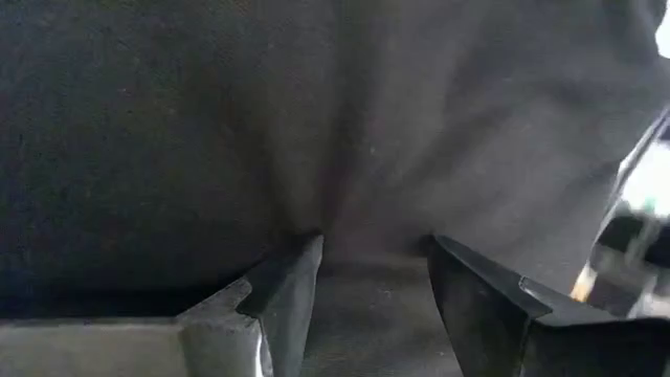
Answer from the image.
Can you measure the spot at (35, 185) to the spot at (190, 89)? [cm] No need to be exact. I'd say 4 centimetres.
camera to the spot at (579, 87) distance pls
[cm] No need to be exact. Roughly 13 centimetres from the viewpoint.
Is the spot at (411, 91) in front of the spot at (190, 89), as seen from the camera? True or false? False.
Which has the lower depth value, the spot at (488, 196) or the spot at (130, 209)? The spot at (130, 209), it seems.
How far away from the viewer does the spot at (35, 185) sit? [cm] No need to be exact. Its depth is about 7 centimetres.
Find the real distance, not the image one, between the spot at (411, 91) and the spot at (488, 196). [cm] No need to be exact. Somewhere around 5 centimetres.
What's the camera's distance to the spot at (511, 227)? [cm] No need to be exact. About 14 centimetres.
